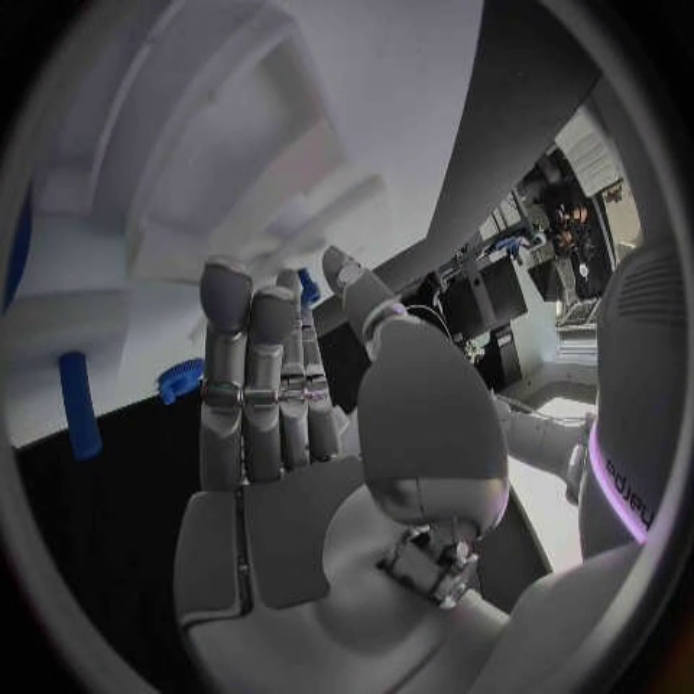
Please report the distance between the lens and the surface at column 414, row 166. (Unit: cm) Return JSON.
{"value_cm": 8.7}
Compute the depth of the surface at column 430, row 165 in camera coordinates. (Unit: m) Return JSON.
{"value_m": 0.089}
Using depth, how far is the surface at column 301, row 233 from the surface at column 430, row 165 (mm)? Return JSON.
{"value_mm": 83}
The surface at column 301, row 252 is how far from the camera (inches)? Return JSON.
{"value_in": 4.7}
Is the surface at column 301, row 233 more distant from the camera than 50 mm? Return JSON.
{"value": true}
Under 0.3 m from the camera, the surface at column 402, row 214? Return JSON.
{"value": true}
